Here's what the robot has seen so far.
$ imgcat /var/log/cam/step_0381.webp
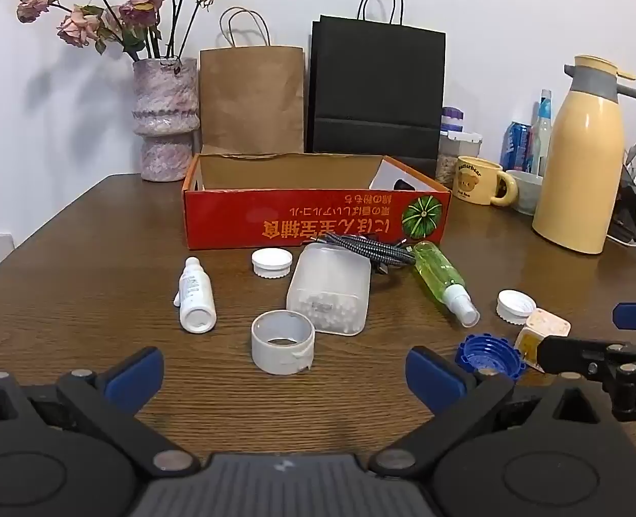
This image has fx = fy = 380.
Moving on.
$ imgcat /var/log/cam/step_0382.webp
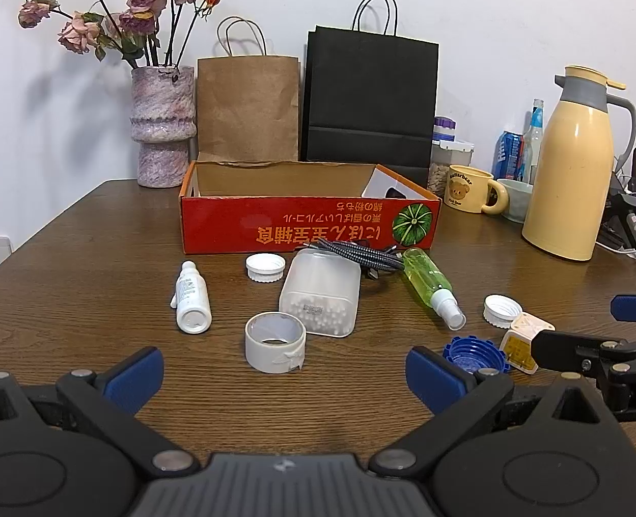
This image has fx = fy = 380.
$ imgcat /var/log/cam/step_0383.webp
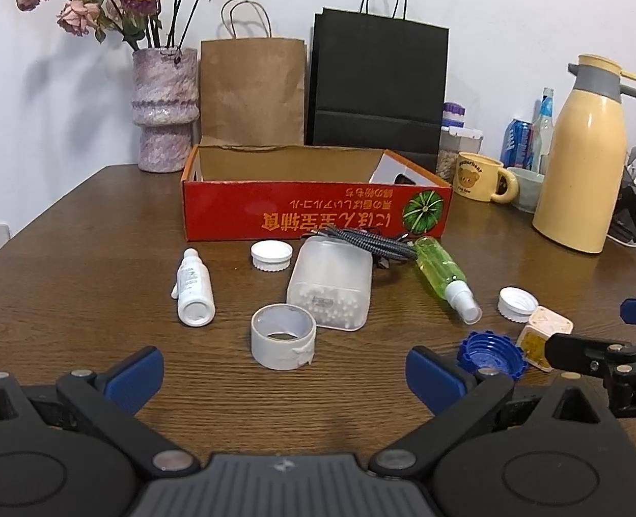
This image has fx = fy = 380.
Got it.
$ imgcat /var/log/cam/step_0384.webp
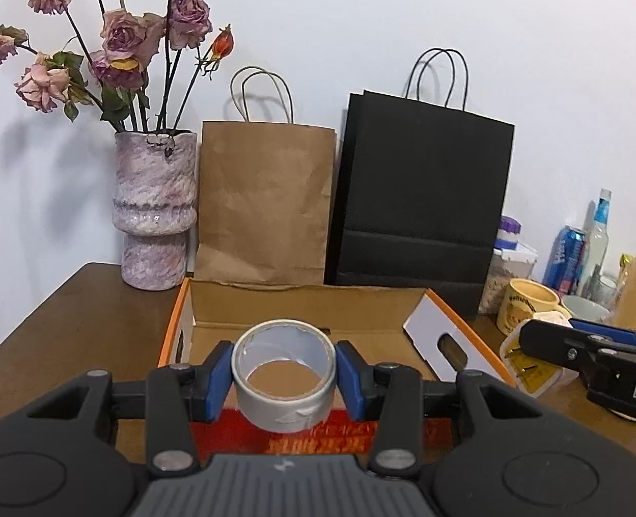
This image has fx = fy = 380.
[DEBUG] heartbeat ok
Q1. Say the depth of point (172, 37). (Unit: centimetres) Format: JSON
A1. {"value_cm": 36.8}

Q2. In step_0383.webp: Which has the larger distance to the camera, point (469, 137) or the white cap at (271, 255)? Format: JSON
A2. {"value": "point (469, 137)"}

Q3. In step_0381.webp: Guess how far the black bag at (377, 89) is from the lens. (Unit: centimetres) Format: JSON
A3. {"value_cm": 65.6}

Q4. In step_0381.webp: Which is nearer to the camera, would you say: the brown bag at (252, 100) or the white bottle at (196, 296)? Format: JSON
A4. {"value": "white bottle"}

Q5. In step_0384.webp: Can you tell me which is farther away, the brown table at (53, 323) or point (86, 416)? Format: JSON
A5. {"value": "brown table at (53, 323)"}

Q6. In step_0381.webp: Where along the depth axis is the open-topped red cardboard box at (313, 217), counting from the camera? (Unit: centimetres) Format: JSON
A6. {"value_cm": 43.1}

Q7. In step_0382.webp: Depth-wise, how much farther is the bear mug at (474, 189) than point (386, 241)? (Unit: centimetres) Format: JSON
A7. {"value_cm": 20.5}

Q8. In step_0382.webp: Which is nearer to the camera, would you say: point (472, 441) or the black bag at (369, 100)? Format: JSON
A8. {"value": "point (472, 441)"}

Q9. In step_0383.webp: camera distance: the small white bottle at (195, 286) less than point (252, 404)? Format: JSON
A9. {"value": false}

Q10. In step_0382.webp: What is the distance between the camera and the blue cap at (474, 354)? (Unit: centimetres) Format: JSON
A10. {"value_cm": 27.9}

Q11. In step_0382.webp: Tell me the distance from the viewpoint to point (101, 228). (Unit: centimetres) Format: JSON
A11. {"value_cm": 48.2}

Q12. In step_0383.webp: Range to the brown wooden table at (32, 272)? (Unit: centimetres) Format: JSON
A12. {"value_cm": 31.3}

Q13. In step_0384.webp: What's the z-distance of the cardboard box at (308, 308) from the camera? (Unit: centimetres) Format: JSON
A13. {"value_cm": 49.5}

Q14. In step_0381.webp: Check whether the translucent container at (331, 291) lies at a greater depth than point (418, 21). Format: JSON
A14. {"value": false}

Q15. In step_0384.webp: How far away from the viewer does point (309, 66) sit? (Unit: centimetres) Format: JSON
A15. {"value_cm": 55.7}

